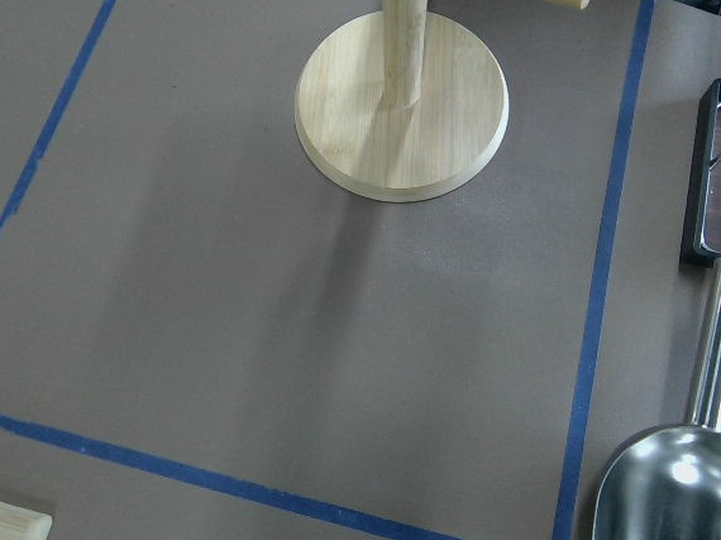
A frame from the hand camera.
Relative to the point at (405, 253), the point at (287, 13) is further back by 6.4 centimetres.
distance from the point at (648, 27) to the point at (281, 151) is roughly 28.5 centimetres
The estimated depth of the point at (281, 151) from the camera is 41.4 centimetres.
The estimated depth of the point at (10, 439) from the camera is 36.4 centimetres.
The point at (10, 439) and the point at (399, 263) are 26.5 centimetres apart.
